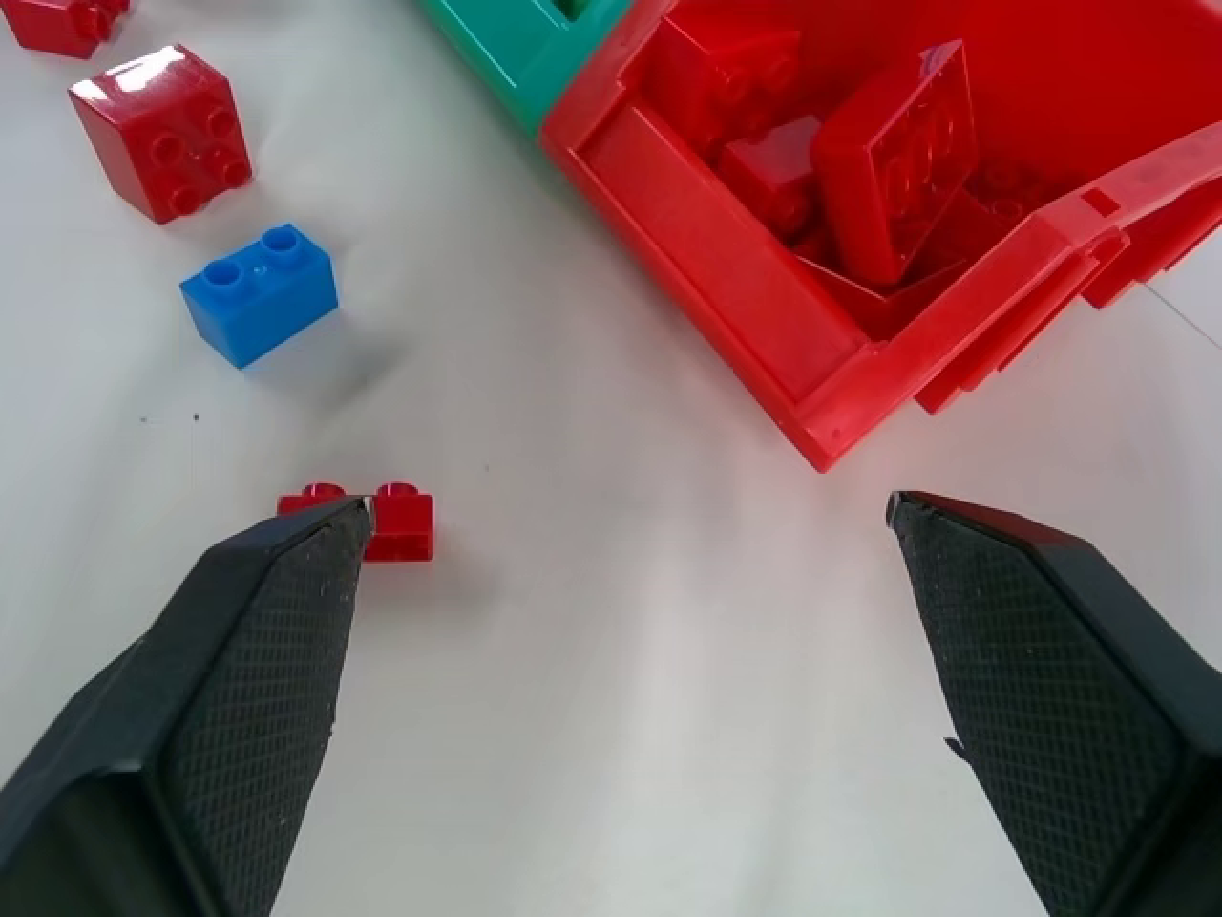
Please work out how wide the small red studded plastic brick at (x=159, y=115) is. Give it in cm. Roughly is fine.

4 cm

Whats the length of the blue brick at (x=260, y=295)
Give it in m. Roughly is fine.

0.04 m

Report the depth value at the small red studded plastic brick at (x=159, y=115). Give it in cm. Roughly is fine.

19 cm

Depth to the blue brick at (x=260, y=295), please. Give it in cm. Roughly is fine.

18 cm

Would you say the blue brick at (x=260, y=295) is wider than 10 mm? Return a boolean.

true

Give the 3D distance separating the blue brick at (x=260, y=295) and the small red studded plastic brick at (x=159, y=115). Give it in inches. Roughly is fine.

2 in

